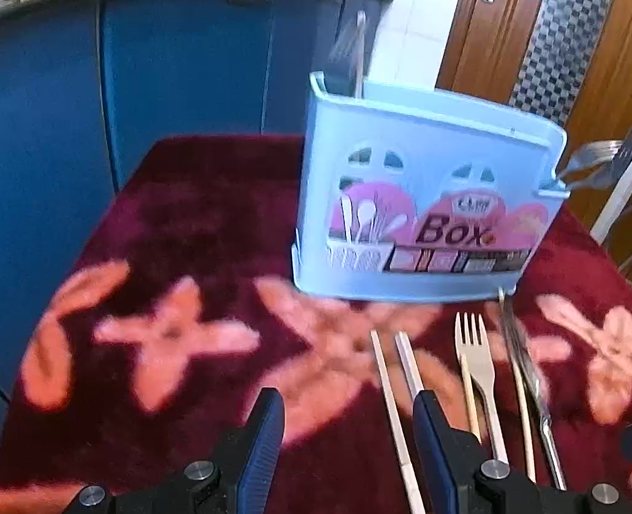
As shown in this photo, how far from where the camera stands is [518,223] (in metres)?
0.237

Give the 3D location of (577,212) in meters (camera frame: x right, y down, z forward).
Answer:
(1.127, -0.233, 1.359)

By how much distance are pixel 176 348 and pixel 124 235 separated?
139mm

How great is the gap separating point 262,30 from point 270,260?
731mm

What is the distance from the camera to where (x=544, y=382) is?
214 mm

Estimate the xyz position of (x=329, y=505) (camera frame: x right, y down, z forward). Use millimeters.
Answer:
(4, 115, 149)

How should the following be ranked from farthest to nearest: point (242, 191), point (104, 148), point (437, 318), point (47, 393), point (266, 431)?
point (104, 148) > point (242, 191) > point (437, 318) > point (47, 393) > point (266, 431)

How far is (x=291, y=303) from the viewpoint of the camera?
0.254 m

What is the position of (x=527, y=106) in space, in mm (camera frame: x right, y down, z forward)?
(825, -636, 1265)

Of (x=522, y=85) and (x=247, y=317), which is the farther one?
(x=522, y=85)

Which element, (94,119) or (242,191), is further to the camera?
(94,119)

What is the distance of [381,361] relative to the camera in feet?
0.715

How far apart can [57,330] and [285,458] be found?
0.171 m

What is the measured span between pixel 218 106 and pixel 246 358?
0.707 meters

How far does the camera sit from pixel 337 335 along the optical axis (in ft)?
0.771

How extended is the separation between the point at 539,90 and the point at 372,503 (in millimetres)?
1565

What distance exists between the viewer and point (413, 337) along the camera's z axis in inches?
9.37

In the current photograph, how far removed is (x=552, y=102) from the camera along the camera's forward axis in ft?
3.941

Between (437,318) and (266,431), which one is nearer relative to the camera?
(266,431)

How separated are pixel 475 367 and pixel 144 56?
2.138ft

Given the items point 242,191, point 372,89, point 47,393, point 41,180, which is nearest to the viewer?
point 47,393

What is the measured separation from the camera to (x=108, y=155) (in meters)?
0.558

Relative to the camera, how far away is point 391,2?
50.21 inches
